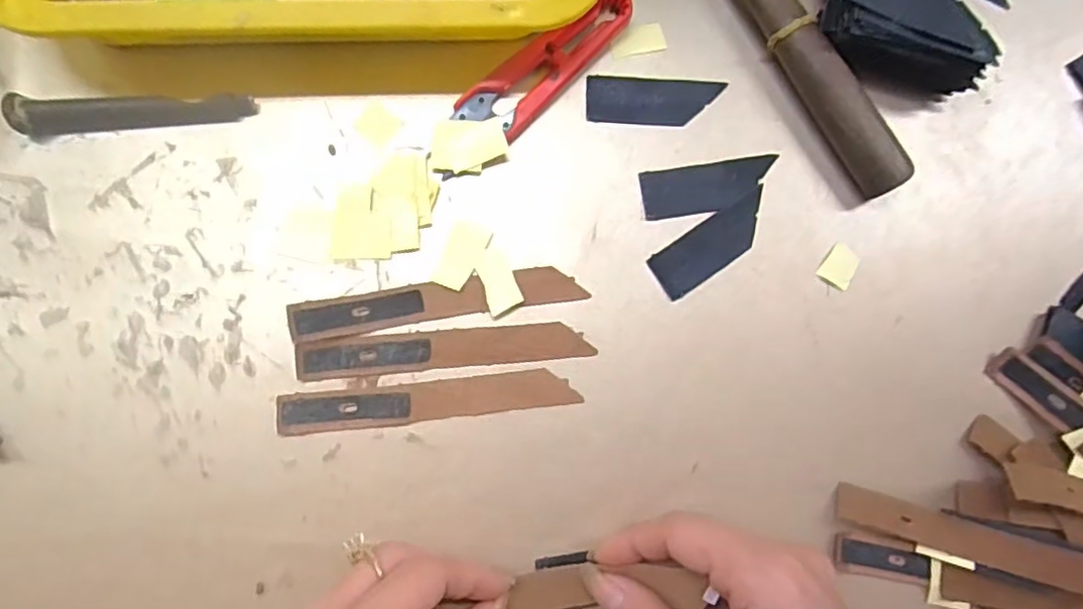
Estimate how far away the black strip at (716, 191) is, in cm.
30.2
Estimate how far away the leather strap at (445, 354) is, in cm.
27.7
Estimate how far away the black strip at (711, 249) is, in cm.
29.6
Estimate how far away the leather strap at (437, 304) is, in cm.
27.7
